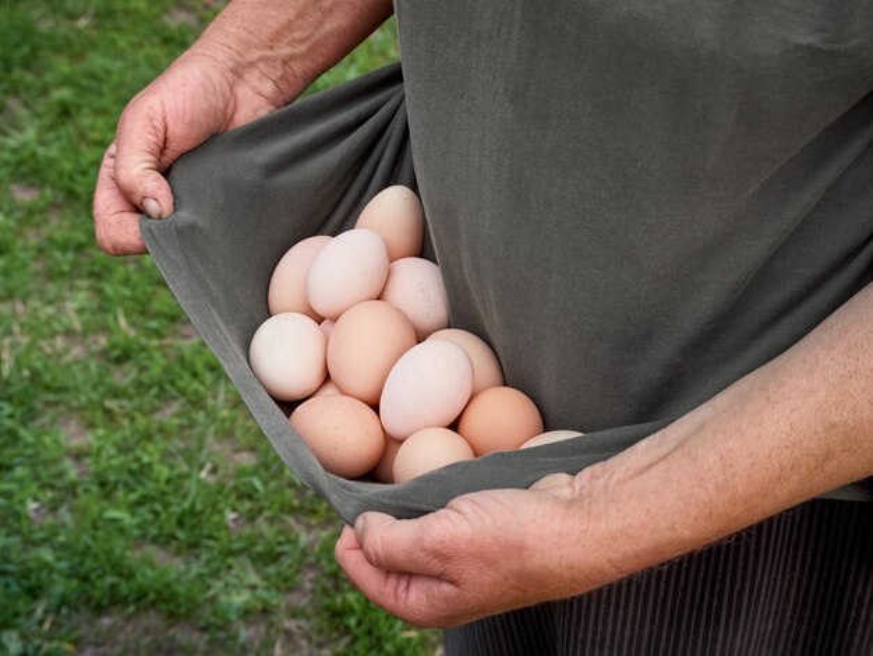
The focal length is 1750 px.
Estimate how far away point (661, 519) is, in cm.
74.3
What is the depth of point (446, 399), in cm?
87.7
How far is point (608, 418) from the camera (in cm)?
83.1
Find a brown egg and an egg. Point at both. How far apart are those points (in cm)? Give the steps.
Brown egg: at (367, 348), depth ≈ 89.5 cm
Egg: at (426, 388), depth ≈ 87.1 cm
Difference in the image plane ≈ 3.6 cm
Depth difference = 89.5 − 87.1 = 2.4 cm
Distance = √(difference in the image plane² + depth difference²) = √(3.6² + 2.4²) = 4.3 cm
